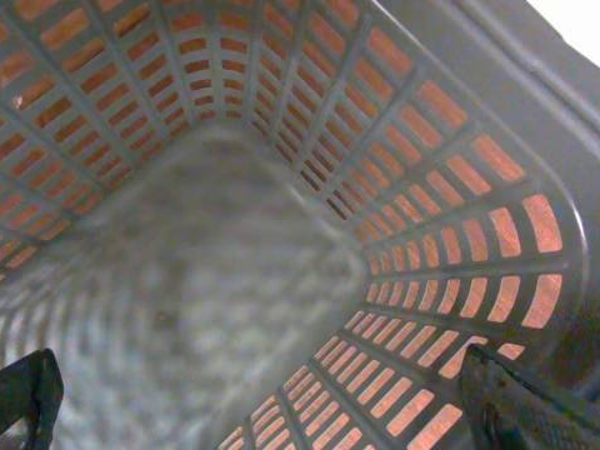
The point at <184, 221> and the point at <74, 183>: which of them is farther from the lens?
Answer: The point at <184, 221>
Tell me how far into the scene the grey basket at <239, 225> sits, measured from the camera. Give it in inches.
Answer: 15.2 in
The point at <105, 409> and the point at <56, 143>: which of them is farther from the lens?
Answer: The point at <105, 409>
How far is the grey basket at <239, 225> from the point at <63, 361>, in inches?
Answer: 7.9 in
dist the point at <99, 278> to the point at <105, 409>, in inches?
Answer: 4.6 in
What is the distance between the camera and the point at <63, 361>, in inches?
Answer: 13.5 in
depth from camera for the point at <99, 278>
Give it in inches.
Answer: 14.2 in
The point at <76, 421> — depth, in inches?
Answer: 13.3 in
